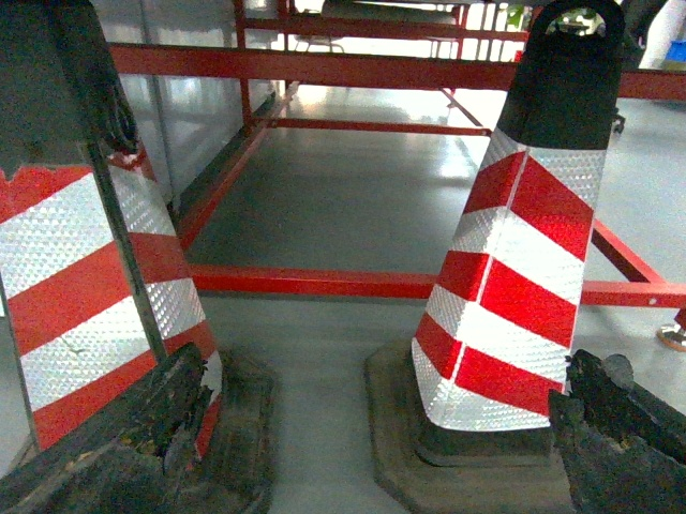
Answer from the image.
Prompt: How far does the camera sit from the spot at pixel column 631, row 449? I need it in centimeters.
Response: 7.7 cm

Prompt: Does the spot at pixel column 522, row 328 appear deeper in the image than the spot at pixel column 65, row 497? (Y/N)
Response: Y

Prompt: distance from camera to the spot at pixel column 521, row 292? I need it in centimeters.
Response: 54.6 cm

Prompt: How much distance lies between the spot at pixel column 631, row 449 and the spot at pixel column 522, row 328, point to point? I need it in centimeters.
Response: 52.2 cm

